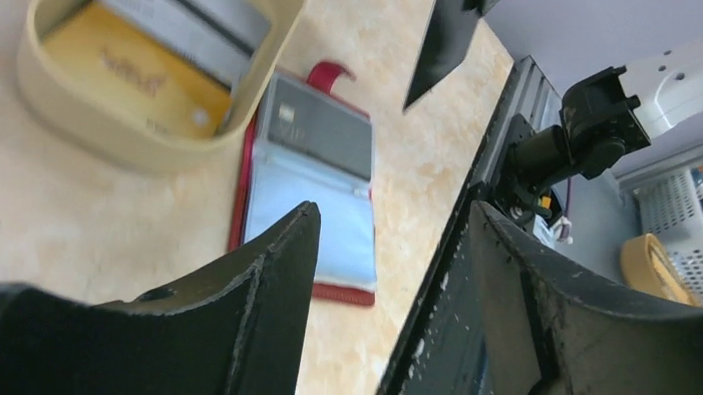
If you push the yellow-orange card at pixel (126,68) toward the centre of the photo, on which side of it are you, left or right?
=> Left
If I poke the yellow-orange card at pixel (126,68) on its left side, will it slide toward the centre of the photo?
=> Yes
